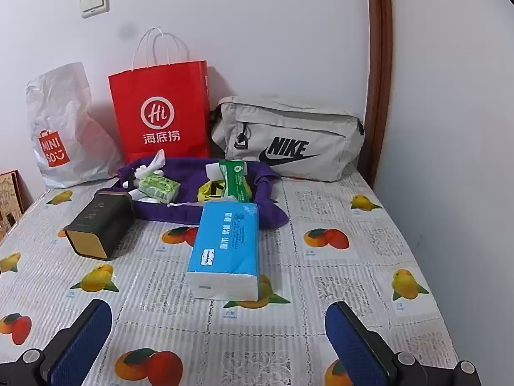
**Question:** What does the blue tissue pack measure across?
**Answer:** 0.085 m.

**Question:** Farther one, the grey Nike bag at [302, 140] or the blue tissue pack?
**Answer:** The grey Nike bag.

